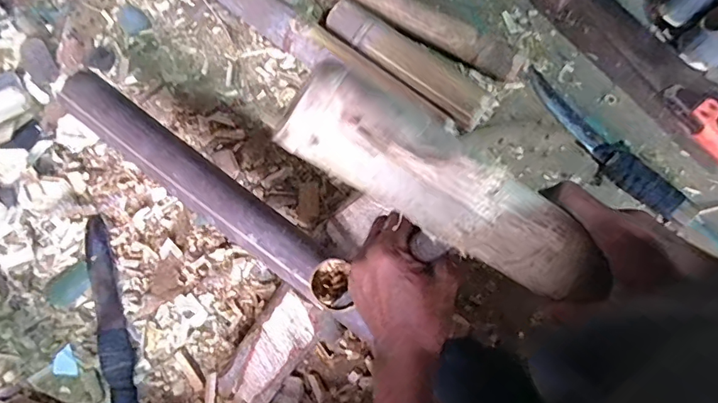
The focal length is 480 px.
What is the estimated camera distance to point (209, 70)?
70.6 centimetres

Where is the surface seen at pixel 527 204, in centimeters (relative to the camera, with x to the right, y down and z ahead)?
(11.4, 0.2, 33.1)

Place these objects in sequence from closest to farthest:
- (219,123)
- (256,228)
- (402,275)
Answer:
1. (402,275)
2. (256,228)
3. (219,123)

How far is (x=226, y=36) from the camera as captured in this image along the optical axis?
72.0 cm

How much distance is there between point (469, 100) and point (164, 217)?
440mm

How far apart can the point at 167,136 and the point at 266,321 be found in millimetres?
255

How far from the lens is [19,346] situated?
599 mm

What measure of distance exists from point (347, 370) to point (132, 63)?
1.757 feet

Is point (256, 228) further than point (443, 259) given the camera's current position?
Yes

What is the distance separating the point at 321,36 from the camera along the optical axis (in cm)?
65.9

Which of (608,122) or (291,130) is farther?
(608,122)

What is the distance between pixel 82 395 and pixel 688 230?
31.56 inches

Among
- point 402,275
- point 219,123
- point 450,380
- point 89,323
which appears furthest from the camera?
point 219,123

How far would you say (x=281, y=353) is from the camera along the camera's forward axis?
56.1cm

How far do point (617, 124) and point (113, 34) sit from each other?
745 millimetres

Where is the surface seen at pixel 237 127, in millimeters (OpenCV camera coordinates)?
(-174, -105, 682)

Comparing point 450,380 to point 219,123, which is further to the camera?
point 219,123

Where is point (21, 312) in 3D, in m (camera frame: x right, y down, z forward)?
(-0.440, 0.144, 0.606)

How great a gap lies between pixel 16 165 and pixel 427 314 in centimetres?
58.7

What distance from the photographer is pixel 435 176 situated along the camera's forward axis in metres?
0.306

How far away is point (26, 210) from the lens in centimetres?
62.2

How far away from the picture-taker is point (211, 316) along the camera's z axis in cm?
61.7

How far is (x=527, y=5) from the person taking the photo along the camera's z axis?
756mm
